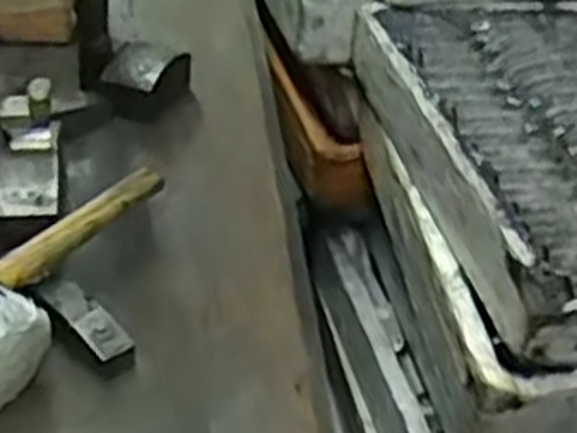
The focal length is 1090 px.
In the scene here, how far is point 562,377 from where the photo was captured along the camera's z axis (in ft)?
2.847

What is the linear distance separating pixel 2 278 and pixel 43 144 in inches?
7.85

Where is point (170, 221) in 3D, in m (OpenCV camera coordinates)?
(-0.093, 0.004, 0.859)

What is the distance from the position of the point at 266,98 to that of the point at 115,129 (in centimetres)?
15.9

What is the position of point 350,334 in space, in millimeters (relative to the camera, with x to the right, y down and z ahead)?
(77, 147, 1374)

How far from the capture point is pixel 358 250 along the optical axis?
1.515 m

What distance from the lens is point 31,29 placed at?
113.2 cm

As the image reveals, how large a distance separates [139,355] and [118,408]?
0.137 ft

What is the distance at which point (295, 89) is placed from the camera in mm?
1352

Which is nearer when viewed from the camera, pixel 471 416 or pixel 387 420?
pixel 471 416

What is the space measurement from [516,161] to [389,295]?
1.336 ft

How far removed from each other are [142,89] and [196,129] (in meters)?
0.063

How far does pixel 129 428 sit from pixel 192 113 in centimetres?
41.1

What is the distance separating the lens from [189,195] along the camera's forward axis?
35.50 inches

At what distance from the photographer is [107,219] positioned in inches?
30.74

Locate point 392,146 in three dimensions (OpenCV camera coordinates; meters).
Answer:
(0.111, -0.075, 1.167)

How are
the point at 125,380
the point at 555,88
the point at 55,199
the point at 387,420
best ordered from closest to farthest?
1. the point at 125,380
2. the point at 55,199
3. the point at 555,88
4. the point at 387,420

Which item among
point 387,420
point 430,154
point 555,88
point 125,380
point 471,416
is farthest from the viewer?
point 387,420

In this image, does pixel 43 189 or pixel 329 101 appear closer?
pixel 43 189

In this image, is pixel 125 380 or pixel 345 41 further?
pixel 345 41

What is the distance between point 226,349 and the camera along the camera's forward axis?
0.741 m

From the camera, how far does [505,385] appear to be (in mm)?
855

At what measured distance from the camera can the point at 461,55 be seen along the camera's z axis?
1245mm
